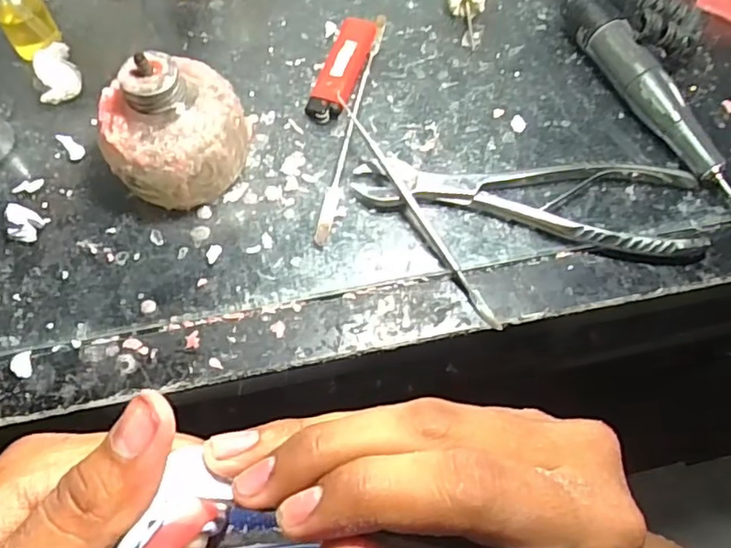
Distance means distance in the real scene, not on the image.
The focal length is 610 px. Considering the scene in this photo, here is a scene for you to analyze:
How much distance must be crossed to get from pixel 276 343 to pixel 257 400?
0.111 metres

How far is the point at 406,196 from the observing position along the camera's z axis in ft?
1.108

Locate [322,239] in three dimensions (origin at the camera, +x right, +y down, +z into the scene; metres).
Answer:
(-0.024, -0.019, 0.338)

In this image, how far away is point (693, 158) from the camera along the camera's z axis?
1.150 feet

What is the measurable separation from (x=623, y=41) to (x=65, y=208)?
344mm

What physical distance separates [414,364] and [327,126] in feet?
0.572

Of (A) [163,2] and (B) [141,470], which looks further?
(A) [163,2]

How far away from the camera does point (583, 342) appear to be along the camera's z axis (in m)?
0.443

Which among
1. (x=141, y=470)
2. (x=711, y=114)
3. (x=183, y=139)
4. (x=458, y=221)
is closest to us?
(x=141, y=470)

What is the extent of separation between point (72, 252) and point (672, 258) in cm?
33.2

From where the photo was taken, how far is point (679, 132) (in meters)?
0.351

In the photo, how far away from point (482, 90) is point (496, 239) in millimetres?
106

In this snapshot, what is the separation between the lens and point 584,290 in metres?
0.332

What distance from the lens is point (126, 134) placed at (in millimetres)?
304

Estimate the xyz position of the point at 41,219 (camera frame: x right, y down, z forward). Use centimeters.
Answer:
(-17.8, -3.0, 33.4)

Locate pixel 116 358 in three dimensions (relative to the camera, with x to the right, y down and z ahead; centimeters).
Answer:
(-12.7, 4.3, 31.0)

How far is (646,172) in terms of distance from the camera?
1.141 ft

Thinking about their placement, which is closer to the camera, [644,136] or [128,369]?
[128,369]

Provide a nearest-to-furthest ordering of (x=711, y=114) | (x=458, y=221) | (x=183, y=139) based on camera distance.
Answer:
(x=183, y=139) < (x=458, y=221) < (x=711, y=114)

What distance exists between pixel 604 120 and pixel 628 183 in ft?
0.152

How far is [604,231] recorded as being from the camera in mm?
332

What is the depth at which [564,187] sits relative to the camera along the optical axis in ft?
1.159

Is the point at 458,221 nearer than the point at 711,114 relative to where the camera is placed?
Yes
